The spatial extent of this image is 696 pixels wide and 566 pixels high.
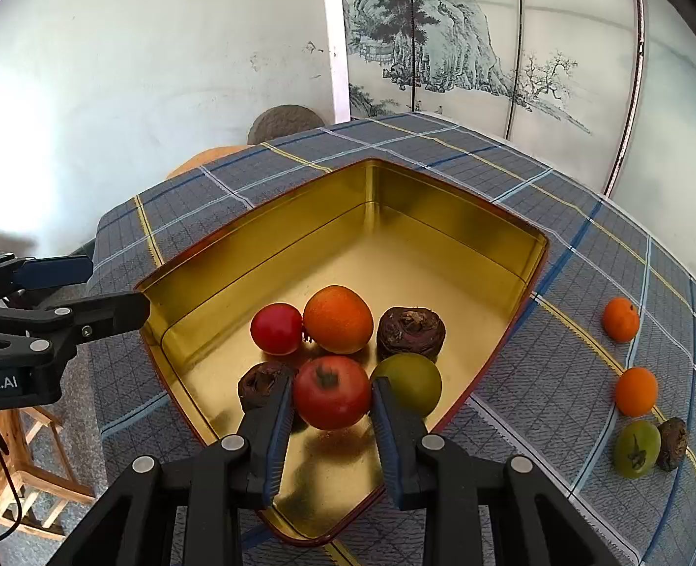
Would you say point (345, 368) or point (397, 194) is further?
point (397, 194)

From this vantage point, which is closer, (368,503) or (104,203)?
(368,503)

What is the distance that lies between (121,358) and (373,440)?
0.187 meters

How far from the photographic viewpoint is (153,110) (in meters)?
1.070

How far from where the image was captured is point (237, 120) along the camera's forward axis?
1357 millimetres

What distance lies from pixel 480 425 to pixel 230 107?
166.4cm

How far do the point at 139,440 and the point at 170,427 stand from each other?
2.5 cm

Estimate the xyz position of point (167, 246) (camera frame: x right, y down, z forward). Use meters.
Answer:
(-0.179, -0.040, 0.261)

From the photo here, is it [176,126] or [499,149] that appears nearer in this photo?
[499,149]

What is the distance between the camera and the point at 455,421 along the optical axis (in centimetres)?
14.4

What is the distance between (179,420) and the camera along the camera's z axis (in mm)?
144

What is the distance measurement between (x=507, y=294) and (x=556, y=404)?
91 mm

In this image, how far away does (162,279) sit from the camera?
16.8 centimetres

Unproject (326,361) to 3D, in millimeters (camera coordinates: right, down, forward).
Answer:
(-8, 28, 106)

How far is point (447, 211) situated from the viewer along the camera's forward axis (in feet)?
0.783

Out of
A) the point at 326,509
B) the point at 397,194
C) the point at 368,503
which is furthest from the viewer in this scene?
the point at 397,194

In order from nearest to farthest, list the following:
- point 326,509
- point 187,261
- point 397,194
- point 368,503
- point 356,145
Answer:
1. point 368,503
2. point 326,509
3. point 187,261
4. point 397,194
5. point 356,145

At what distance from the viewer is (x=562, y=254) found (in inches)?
9.60

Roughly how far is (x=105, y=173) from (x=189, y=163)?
0.748 m

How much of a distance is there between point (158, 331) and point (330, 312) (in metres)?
0.123

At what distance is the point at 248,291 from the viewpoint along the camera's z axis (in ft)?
0.700

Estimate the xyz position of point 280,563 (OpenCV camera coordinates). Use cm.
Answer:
(-2.9, 12.9, 9.2)

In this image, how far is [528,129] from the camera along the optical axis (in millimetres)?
806
